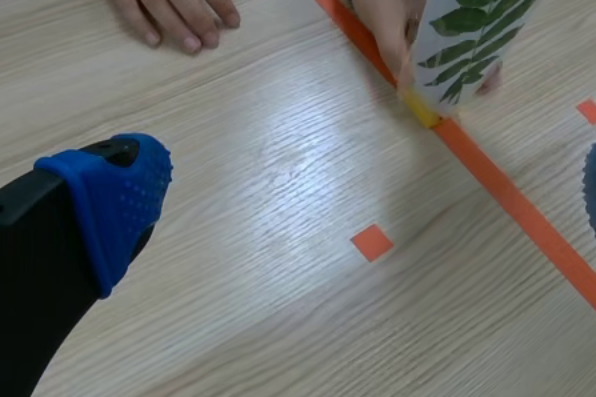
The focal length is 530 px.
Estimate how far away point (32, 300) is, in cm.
7.7
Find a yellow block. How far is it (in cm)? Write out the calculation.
Pixel: (428, 117)
Edges: (404, 92), (436, 124)
Size in pixels = sqrt((436 - 404)**2 + (124 - 92)**2) = 45 px
Physical size ~ 3.3 cm
Distance from the camera = focal length * physical size / size in pixels = 530 * 3.3 / 45 = 38.9 cm
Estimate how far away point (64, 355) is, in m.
0.278
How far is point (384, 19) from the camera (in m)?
0.378
